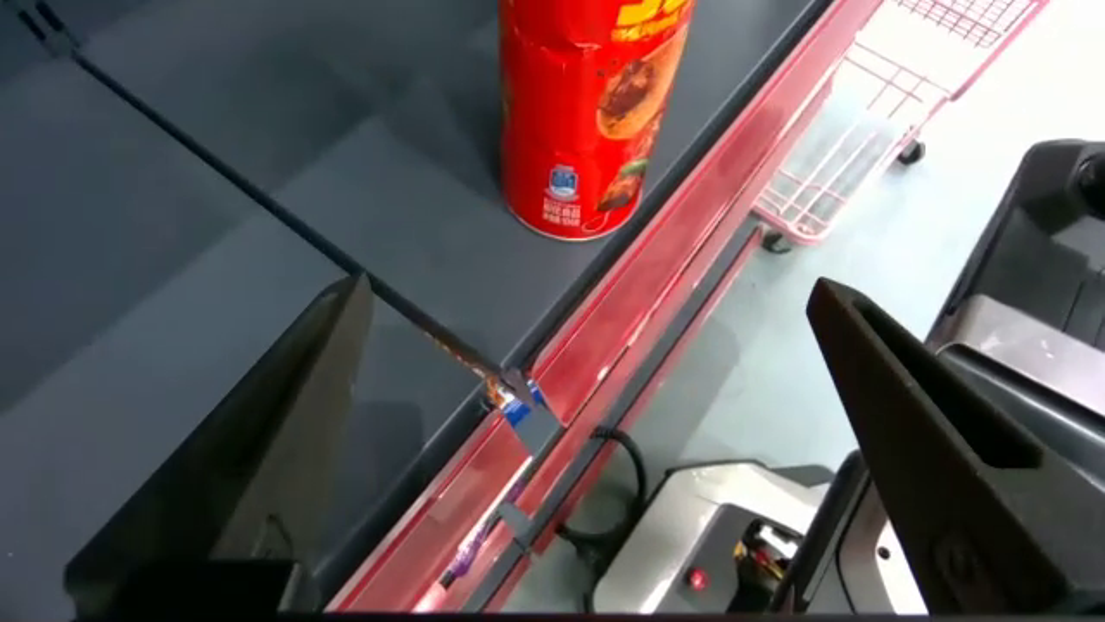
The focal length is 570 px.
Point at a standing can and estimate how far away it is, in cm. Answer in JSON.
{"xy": [587, 121], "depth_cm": 19.4}
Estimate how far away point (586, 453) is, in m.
1.029
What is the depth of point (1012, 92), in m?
1.761
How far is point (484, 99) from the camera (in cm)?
28.3
